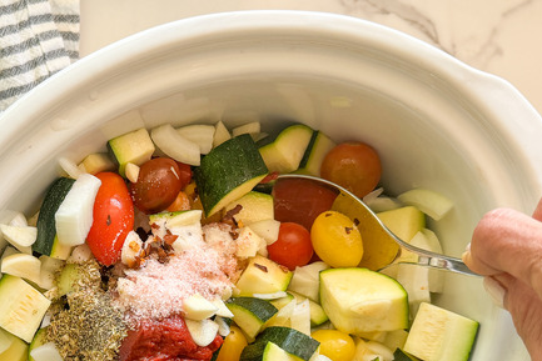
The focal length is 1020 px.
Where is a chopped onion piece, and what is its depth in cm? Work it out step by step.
Position in the image: (76, 210)
Edge pixels: (65, 244), (89, 175)
Apparent span = sqrt((89 - 65)^2 + (244 - 175)^2) = 73 px
Real span: about 3.0 cm
Depth = focal length * real span / apparent span = 1020 * 3.0 / 73 = 41.9 cm
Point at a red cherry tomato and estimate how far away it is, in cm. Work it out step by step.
Position in the image: (110, 219)
Edge pixels: (105, 265), (115, 174)
Apparent span = sqrt((115 - 105)^2 + (265 - 174)^2) = 92 px
Real span: about 3.9 cm
Depth = focal length * real span / apparent span = 1020 * 3.9 / 92 = 43.2 cm
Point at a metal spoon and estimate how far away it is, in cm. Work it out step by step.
Position in the image: (383, 231)
Edge pixels: (283, 174), (478, 276)
Apparent span = sqrt((478 - 283)^2 + (276 - 174)^2) = 220 px
Real span: about 9.7 cm
Depth = focal length * real span / apparent span = 1020 * 9.7 / 220 = 45.0 cm
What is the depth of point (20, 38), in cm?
47.1
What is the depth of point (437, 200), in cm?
44.3
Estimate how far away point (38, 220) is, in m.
0.436
